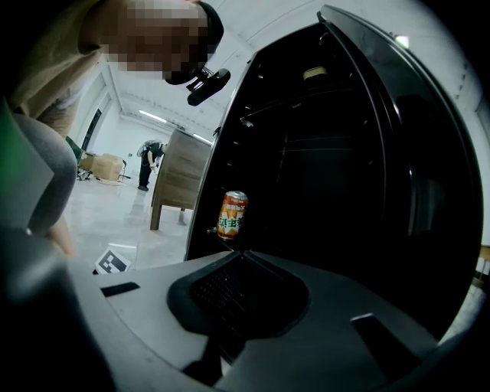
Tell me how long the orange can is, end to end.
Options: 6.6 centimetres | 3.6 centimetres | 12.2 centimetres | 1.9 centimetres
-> 12.2 centimetres
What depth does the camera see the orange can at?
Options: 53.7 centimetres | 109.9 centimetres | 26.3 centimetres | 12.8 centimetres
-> 26.3 centimetres
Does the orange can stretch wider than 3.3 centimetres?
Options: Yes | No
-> Yes
